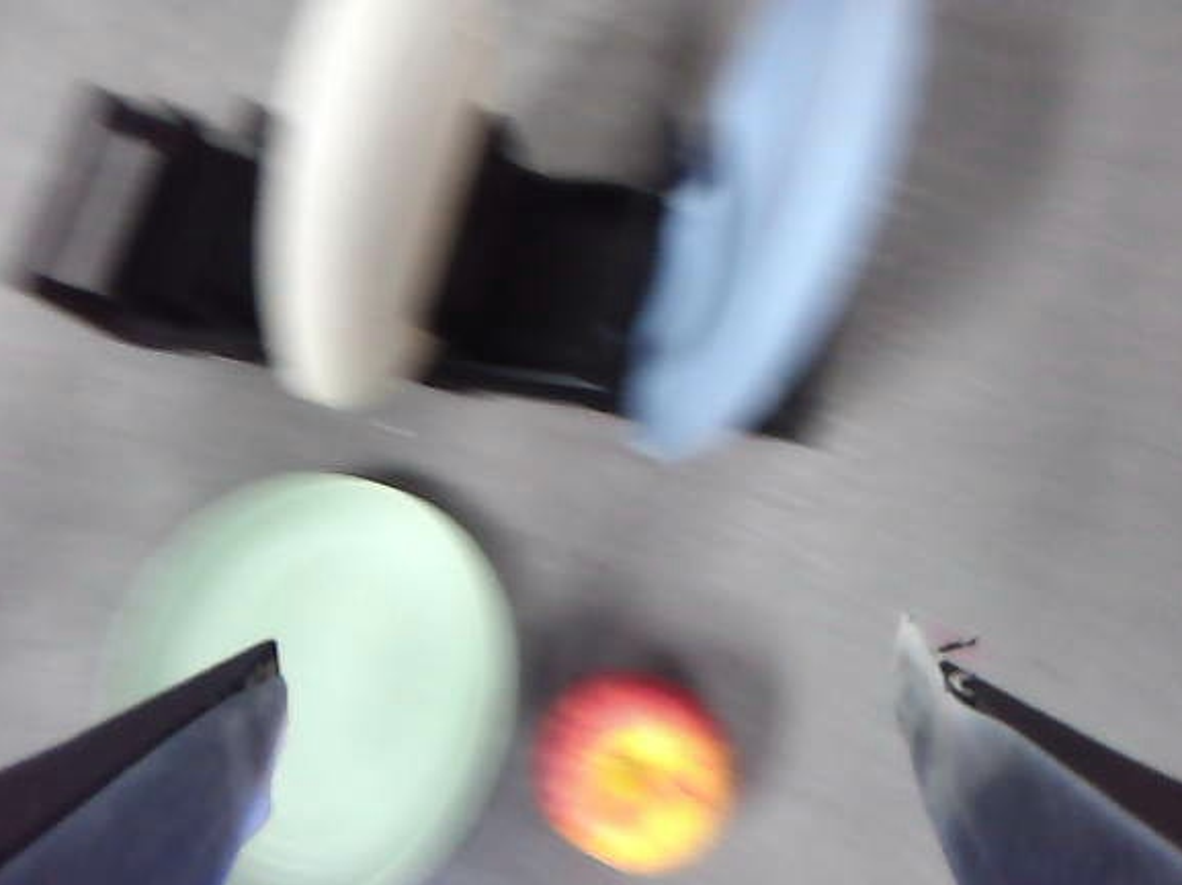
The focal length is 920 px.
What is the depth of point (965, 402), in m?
0.39
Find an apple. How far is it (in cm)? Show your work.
Position in the image: (634, 756)
Edge pixels: (600, 860), (667, 681)
Size in pixels = sqrt((667 - 600)^2 + (860 - 681)^2) = 191 px
Actual size ≈ 6.6 cm
Depth = focal length * actual size / size in pixels = 920 * 6.6 / 191 = 31.8 cm
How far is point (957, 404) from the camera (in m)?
0.39
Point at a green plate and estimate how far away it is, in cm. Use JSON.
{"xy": [380, 599], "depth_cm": 43.9}
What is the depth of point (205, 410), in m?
0.51
